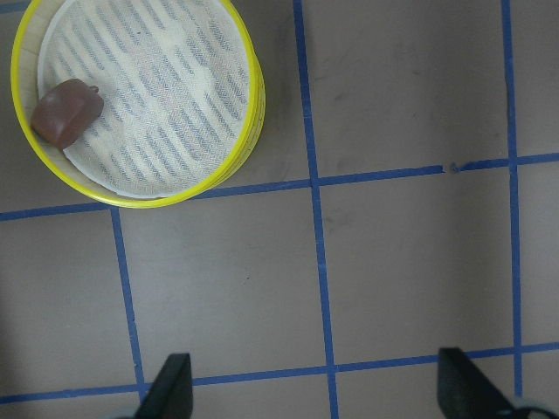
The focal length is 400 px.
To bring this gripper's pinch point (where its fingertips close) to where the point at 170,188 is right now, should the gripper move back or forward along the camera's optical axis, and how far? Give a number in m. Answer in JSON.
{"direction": "forward", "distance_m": 0.237}

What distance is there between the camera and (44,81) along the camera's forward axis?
0.379m

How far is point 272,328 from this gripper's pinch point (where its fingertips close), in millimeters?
364

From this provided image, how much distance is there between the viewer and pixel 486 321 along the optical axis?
50.9cm

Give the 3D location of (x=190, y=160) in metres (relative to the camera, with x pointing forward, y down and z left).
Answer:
(0.395, -0.046, 0.092)

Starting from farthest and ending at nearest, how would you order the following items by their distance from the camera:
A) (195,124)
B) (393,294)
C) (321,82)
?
(393,294) > (321,82) > (195,124)

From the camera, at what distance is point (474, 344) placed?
0.513 meters

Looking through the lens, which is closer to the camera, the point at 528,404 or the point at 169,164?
the point at 169,164

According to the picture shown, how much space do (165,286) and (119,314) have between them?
0.070 m

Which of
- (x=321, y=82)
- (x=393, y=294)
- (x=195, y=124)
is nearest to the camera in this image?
(x=195, y=124)

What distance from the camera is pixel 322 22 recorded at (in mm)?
461

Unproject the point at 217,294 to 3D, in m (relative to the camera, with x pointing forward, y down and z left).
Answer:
(0.504, 0.110, 0.085)

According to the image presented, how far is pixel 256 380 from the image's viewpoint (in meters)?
0.519

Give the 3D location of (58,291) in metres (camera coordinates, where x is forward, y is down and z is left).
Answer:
(0.503, 0.106, 0.284)

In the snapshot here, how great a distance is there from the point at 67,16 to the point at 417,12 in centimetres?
36.6

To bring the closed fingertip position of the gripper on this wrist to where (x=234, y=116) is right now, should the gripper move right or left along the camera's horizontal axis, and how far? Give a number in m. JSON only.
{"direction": "left", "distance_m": 0.059}

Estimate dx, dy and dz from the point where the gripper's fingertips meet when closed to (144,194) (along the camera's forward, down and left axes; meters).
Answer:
(0.236, -0.072, 0.148)

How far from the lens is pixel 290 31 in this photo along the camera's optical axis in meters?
0.462

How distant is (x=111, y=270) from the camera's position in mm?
500

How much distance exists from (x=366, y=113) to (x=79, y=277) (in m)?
0.404

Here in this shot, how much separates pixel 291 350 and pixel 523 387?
1.005 ft

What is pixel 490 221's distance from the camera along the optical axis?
492mm

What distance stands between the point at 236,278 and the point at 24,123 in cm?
27.7

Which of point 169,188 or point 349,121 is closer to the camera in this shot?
point 169,188

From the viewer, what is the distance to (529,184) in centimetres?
48.6

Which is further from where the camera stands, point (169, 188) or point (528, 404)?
point (528, 404)

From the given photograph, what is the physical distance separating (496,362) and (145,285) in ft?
1.500
